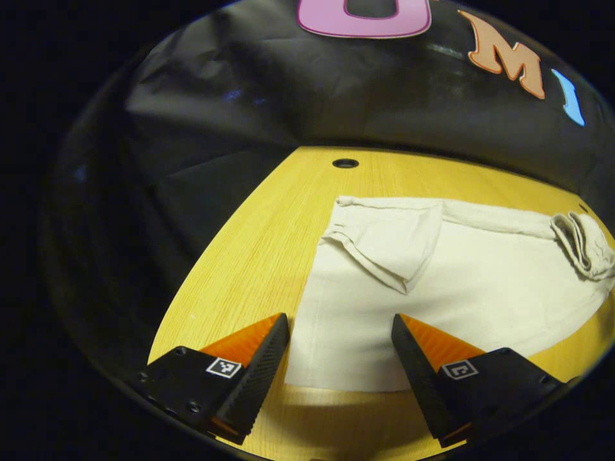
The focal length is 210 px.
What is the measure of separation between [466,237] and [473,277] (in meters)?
0.069

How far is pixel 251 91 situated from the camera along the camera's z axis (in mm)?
397

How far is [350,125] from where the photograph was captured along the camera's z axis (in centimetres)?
46.7

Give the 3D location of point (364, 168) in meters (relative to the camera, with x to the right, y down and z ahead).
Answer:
(0.119, -0.154, 0.409)

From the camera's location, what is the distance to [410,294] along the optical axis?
0.154m

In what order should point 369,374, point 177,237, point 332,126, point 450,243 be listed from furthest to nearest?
point 177,237 → point 332,126 → point 450,243 → point 369,374

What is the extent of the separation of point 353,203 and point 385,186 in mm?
109

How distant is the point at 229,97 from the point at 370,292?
0.587m

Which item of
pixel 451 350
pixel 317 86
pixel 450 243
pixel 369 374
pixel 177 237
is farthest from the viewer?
pixel 177 237

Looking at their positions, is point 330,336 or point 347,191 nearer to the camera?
point 330,336

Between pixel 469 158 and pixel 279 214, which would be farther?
pixel 469 158

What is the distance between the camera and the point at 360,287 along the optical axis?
0.169m

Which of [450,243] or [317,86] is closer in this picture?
[450,243]

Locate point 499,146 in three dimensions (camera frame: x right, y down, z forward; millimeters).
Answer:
(553, -301, 356)

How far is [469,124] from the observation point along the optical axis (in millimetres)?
350

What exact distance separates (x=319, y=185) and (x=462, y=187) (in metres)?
0.294

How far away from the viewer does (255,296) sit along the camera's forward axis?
0.591ft

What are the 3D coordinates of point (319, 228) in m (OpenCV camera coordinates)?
(0.015, -0.002, 0.251)

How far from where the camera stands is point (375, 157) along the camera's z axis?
458 millimetres

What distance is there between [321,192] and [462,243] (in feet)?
0.753

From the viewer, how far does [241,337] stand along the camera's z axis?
0.105m

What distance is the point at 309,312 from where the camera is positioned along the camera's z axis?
15.6 cm

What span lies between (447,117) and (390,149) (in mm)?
202
